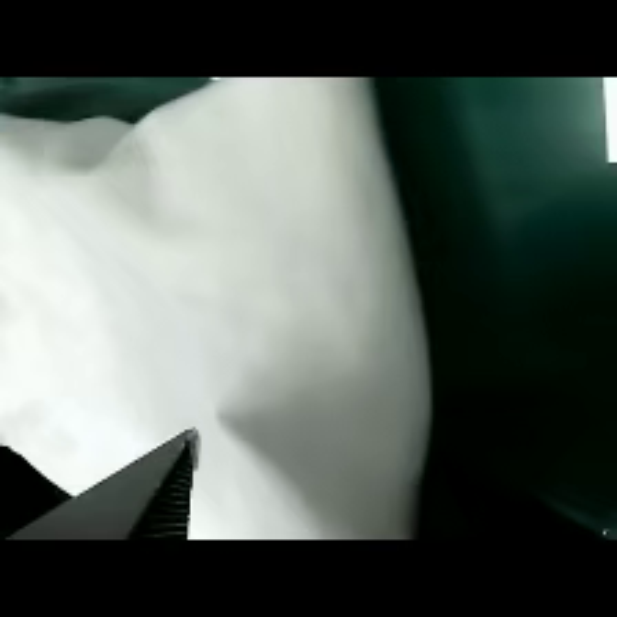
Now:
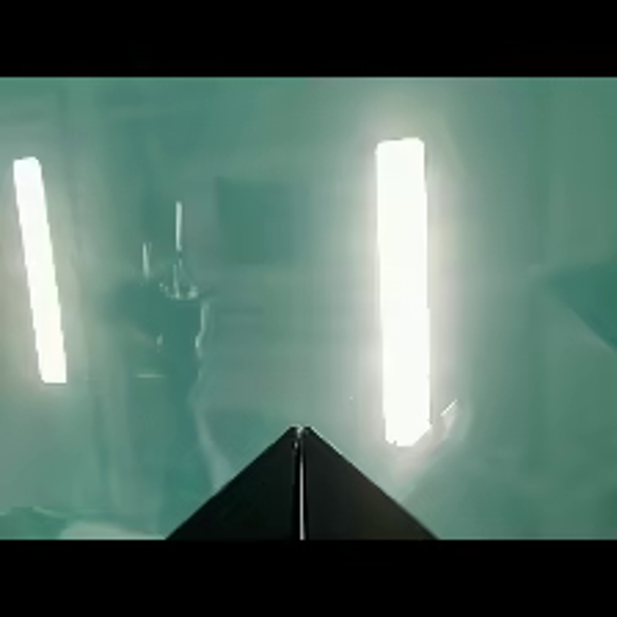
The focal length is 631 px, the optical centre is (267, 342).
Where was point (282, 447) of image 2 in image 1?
on the gripper
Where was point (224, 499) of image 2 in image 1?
on the gripper
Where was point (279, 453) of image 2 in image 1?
on the gripper
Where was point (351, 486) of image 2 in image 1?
on the gripper
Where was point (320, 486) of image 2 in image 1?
on the gripper
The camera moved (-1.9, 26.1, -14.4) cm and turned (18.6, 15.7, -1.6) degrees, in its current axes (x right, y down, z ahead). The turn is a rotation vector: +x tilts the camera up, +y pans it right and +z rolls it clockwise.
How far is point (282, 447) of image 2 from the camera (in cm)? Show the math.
Same point in image 1: it moves with the camera, so can't triangulate
Depth by eye ≈ 17.9 cm
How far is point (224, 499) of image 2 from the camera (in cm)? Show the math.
Same point in image 1: it moves with the camera, so can't triangulate
Depth by eye ≈ 14.5 cm
